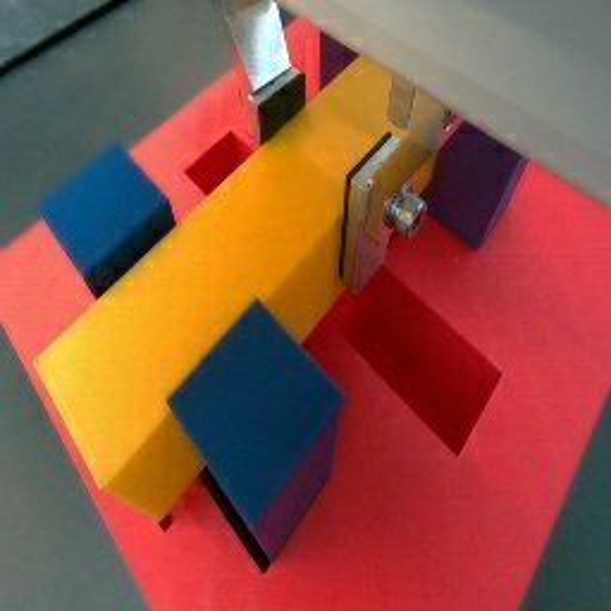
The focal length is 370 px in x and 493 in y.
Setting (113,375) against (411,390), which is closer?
(113,375)

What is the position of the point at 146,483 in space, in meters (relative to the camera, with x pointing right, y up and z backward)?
(-0.039, -0.035, -0.096)

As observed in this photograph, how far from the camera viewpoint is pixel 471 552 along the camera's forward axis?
0.121m

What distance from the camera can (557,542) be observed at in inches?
6.72

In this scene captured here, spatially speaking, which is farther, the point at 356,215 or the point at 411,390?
the point at 411,390

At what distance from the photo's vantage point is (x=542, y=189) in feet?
0.608

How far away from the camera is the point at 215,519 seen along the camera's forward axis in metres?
0.127

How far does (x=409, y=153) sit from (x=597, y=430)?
6.67 inches

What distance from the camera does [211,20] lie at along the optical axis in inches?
13.90

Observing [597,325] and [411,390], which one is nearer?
[597,325]

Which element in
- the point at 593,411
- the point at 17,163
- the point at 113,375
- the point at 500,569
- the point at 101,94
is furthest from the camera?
the point at 101,94

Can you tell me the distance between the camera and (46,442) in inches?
7.65

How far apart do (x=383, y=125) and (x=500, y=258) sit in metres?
0.079

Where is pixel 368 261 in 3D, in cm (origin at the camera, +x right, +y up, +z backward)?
(2.4, 1.1, -12.8)

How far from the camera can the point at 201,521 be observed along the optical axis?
0.415 ft

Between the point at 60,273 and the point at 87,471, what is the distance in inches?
2.98

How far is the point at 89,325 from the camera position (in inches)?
3.94

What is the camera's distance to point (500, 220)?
17.8 cm

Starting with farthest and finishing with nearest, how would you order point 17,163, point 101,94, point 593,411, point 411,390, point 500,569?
point 101,94
point 17,163
point 411,390
point 593,411
point 500,569

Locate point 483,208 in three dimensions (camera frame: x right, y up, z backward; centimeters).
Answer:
(7.9, 3.1, -15.8)

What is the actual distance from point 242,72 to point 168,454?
0.094 meters

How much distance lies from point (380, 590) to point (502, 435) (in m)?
0.062

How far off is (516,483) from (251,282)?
10.6cm
